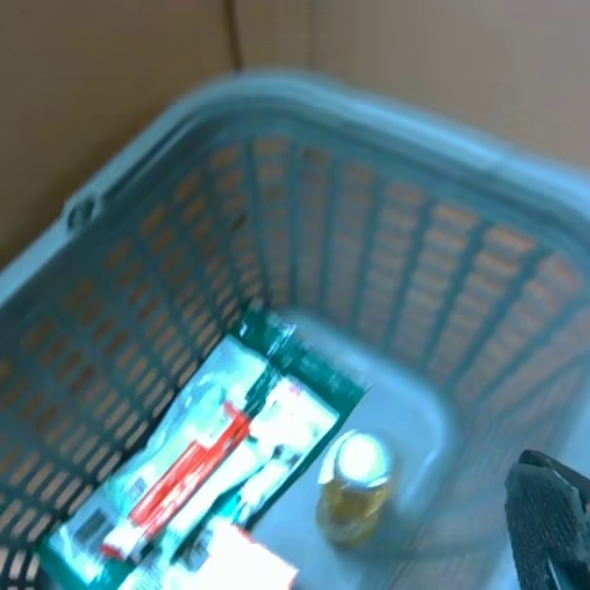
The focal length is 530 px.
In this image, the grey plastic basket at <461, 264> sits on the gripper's right.
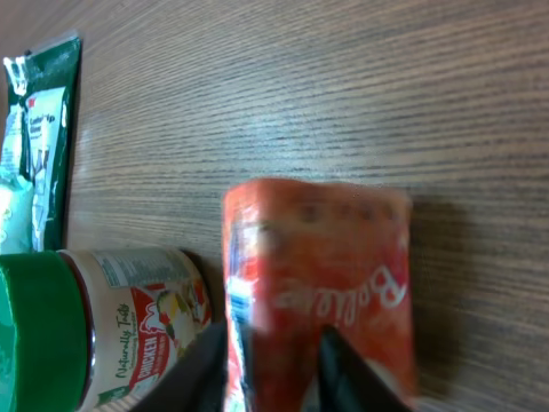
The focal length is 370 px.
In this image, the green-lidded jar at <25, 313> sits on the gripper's left.
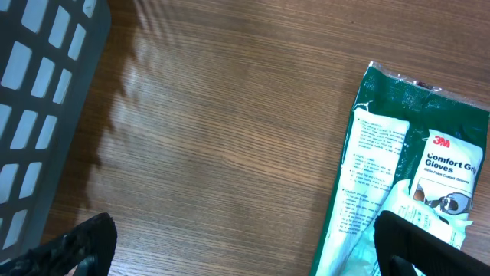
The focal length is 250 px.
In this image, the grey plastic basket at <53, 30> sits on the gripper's left.
